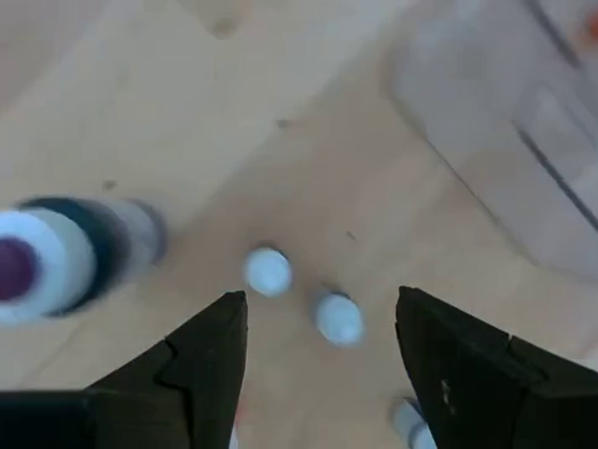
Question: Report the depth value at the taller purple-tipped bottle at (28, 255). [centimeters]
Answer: 9.5

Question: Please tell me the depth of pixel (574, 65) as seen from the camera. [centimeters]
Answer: 20.3

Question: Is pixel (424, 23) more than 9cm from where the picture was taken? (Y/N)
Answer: Y.

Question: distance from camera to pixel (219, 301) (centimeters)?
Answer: 9.6

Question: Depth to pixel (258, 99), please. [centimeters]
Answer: 18.7

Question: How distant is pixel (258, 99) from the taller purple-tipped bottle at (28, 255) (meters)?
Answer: 0.122

